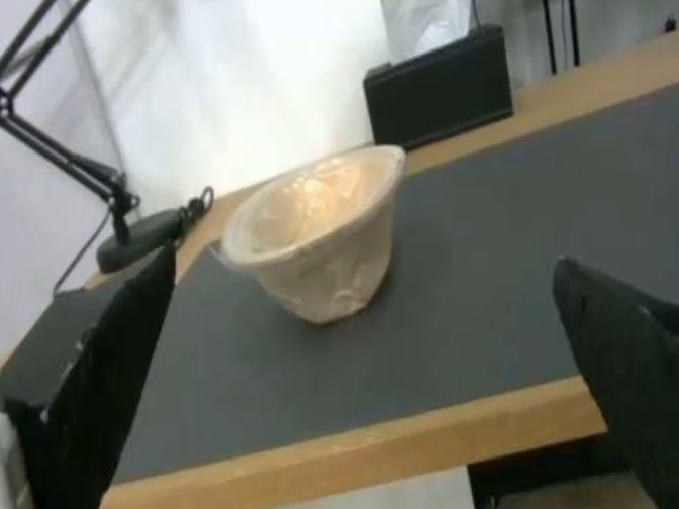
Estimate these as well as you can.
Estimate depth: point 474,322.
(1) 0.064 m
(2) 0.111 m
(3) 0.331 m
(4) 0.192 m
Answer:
3
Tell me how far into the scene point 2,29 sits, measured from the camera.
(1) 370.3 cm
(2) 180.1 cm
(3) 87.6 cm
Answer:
3
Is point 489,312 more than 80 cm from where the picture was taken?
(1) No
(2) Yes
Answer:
1
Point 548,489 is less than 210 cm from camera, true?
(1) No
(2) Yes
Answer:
2
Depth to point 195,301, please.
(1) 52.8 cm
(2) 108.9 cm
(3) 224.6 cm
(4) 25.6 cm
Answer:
1
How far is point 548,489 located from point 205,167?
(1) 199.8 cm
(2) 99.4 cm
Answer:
2
